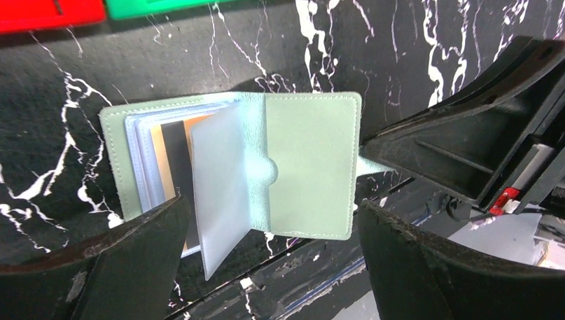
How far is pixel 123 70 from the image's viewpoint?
0.530 feet

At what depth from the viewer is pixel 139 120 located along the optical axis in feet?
0.547

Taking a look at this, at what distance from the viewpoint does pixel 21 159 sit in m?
0.149

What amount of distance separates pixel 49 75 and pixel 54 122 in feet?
0.078

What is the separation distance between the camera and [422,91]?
303 millimetres

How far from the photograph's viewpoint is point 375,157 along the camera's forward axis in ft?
0.694

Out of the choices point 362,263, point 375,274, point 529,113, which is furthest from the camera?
point 362,263

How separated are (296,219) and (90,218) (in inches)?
5.14

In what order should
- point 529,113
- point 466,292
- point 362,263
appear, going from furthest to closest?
1. point 362,263
2. point 529,113
3. point 466,292

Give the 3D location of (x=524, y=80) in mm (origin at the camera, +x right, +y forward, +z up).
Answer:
(132, 167, 44)

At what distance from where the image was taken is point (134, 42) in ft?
0.527

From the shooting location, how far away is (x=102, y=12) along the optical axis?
122 mm

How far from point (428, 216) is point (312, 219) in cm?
23.6

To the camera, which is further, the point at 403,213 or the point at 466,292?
the point at 403,213

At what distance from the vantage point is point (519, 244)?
613 millimetres

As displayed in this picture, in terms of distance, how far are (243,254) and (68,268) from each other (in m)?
0.190

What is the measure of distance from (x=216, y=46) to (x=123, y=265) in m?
0.142

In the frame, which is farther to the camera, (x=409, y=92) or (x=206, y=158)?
(x=409, y=92)

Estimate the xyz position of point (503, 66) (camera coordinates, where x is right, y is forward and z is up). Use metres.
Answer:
(0.138, 0.191, 0.058)

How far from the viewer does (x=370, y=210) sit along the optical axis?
5.03 inches

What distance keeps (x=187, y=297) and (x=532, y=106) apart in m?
0.257

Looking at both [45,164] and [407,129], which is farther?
[407,129]

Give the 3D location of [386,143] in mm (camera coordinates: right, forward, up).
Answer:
(70, 206, 11)
